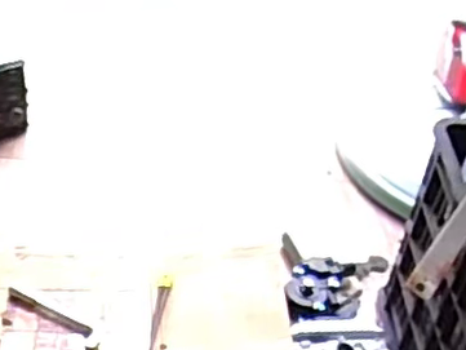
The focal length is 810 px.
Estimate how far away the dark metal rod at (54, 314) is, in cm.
100.2
